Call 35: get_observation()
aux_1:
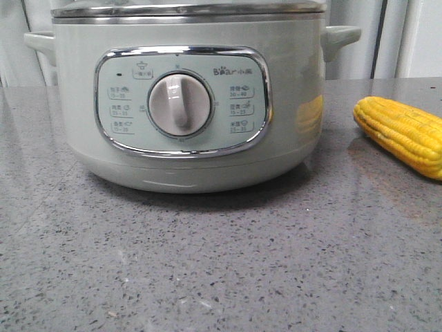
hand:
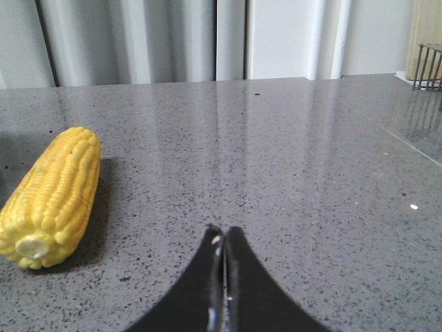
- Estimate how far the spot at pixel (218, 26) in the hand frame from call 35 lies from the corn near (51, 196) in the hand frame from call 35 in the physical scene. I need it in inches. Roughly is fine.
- Approx. 20 inches.
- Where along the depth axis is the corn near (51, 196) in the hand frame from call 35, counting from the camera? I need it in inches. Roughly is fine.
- Approx. 8 inches.
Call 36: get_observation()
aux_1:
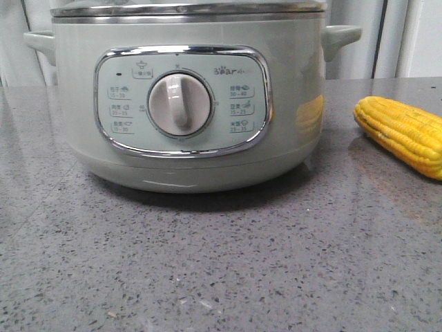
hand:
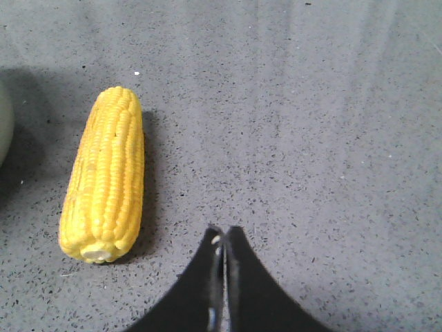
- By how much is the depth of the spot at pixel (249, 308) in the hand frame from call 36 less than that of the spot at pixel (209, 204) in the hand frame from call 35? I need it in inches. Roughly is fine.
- 8 inches.
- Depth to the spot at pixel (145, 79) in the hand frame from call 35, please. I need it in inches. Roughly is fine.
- Approx. 26 inches.
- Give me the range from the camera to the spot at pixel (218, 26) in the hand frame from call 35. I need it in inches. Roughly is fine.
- Approx. 25 inches.
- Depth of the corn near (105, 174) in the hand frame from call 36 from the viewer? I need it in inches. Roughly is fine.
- Approx. 9 inches.
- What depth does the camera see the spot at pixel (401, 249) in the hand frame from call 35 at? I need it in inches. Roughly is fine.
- Approx. 9 inches.
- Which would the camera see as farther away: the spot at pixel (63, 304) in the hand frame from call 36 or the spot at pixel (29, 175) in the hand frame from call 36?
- The spot at pixel (29, 175) in the hand frame from call 36.
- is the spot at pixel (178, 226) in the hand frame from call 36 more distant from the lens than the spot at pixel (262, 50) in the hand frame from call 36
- No.
